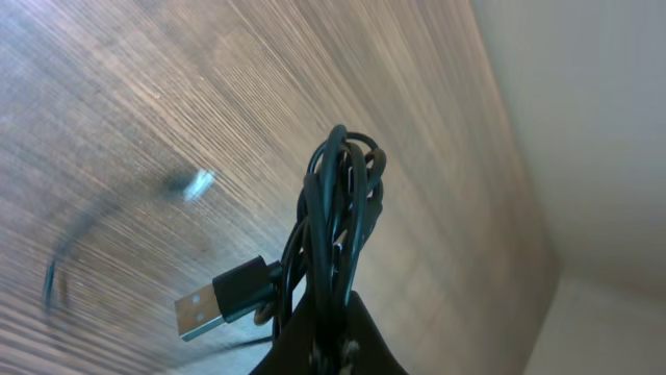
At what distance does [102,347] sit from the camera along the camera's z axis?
0.726 feet

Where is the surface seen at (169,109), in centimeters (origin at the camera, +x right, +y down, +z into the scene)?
(-11.2, -5.3, 22.8)

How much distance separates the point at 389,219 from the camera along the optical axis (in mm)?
390

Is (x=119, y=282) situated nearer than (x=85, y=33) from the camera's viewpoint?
No

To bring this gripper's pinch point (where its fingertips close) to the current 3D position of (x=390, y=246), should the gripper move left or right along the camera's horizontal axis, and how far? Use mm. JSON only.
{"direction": "right", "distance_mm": 68}

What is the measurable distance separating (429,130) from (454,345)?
0.349 meters

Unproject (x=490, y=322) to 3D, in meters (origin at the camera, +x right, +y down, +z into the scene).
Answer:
(0.286, 0.243, 0.610)

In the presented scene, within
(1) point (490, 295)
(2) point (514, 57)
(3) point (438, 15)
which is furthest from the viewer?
(1) point (490, 295)

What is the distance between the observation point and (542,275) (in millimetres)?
751

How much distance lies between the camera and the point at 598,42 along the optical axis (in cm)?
39.2

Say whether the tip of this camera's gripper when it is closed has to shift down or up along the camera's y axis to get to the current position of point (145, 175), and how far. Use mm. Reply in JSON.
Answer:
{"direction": "up", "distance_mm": 42}

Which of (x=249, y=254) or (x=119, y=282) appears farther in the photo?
(x=249, y=254)

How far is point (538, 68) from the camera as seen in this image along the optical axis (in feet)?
1.506

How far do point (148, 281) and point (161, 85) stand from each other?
13.5cm

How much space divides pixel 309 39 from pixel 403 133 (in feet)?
0.500

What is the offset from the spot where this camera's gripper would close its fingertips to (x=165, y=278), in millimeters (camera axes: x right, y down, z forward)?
(-120, 31, 146)

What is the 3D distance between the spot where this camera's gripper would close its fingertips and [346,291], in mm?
14

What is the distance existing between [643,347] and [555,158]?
1.606 feet

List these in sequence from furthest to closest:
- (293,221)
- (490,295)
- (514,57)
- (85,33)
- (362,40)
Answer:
(490,295) > (514,57) > (362,40) > (293,221) > (85,33)

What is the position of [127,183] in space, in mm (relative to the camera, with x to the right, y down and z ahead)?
(-134, -3, 218)

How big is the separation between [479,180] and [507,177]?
0.305 ft

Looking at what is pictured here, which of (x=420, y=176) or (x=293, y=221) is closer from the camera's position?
(x=293, y=221)

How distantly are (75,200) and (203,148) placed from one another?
84 mm

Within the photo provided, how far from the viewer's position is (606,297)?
784 mm

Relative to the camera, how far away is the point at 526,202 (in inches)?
24.96

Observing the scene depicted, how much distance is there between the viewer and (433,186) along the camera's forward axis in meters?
0.435

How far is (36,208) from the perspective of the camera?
0.191 m
